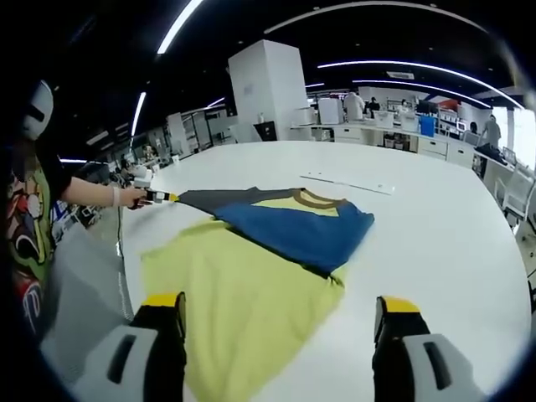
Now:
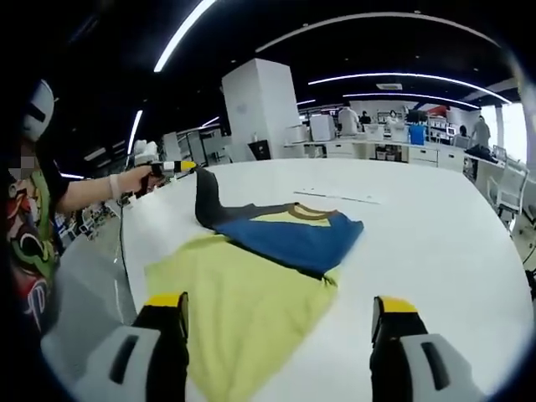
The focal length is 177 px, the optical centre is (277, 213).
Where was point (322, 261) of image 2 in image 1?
[329, 256]
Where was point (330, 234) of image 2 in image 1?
[338, 226]
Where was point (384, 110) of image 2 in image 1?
[395, 98]
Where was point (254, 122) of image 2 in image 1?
[261, 103]
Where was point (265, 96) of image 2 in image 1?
[273, 78]
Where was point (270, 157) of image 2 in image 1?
[276, 138]
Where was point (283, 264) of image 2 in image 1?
[286, 257]
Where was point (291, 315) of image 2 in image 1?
[293, 316]
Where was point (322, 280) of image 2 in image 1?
[328, 279]
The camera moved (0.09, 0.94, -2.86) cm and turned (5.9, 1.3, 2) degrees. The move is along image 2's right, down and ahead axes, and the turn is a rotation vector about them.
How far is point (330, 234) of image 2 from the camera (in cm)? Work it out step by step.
In image 1: (338, 226)
Lens distortion: small
Without the rotation = (338, 226) rotated by (-5.9, -1.3, -2) degrees = (335, 242)
Disparity in y = 242 − 234 = 8 px, too small to triangulate
Depth by eye ≈ 34.4 cm
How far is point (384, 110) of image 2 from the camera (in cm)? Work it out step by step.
In image 1: (395, 98)
Lens distortion: too large to triangulate
Depth by eye ≈ 455.5 cm
